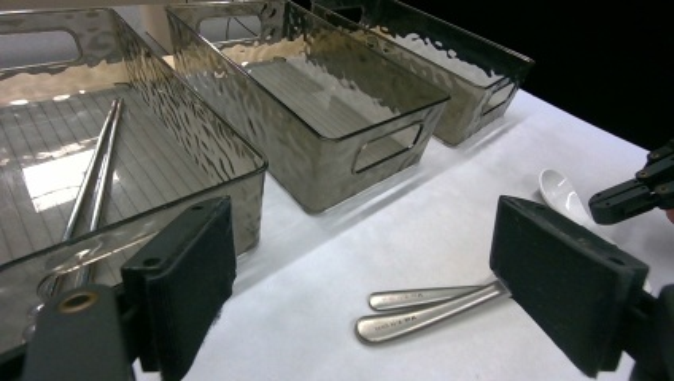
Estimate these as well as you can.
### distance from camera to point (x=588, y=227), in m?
approx. 0.334 meters

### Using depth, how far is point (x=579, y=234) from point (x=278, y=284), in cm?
approx. 18.9 centimeters

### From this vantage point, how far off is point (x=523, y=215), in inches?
approx. 3.3 inches

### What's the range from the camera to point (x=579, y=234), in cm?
approx. 7.4 centimeters

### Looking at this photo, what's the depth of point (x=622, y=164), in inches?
approx. 17.4 inches

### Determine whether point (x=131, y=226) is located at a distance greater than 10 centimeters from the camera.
yes

